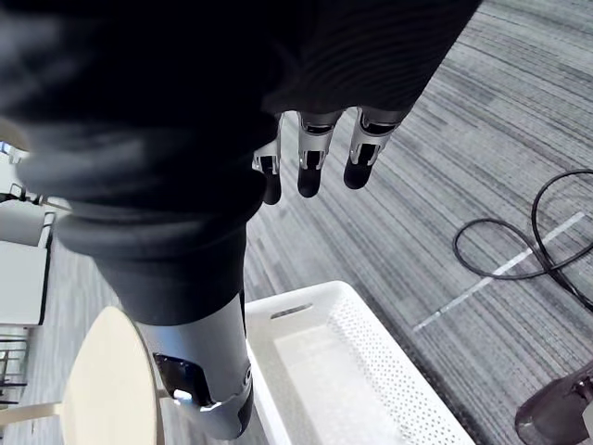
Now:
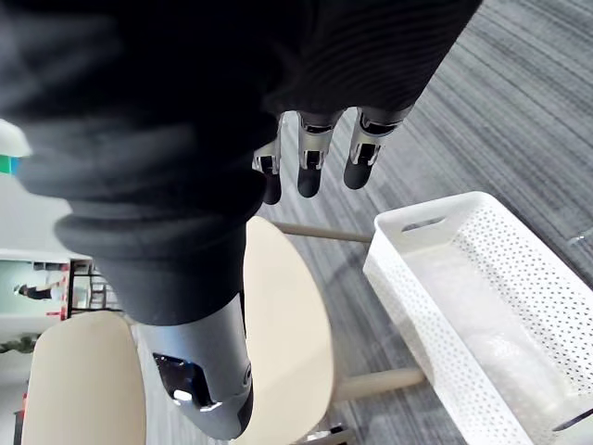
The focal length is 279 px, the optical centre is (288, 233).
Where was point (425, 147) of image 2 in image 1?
[307, 234]
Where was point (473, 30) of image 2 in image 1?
[340, 140]
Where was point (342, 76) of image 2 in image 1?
on the gripper
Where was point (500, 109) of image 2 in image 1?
[359, 208]
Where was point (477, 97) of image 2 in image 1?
[343, 196]
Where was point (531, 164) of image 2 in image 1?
[381, 257]
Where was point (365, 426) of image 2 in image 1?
out of view
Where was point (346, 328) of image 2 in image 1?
hidden
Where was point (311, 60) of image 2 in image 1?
on the gripper
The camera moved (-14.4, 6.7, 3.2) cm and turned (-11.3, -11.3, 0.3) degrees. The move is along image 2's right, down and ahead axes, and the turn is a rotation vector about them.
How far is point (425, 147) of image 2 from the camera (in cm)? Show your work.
Same point in image 1: (307, 234)
Lens distortion: small
Corrected for the turn = (307, 234) rotated by (11.3, 11.3, -0.3) degrees = (365, 177)
Shift in x = 365 - 425 = -60 px
Pixels from centre = 365 - 288 = 77 px
Depth = (focal length · move right - pixels from centre · move ahead) / shift = (279 · (-14.4) - 77 · 3.2) / (-60) = (-4017.6 - 246.4) / (-60) = -4264 / (-60) = 71.1 cm
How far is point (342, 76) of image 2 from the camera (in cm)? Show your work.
Same point in image 1: it moves with the camera, so can't triangulate
Estimated depth ≈ 7.5 cm
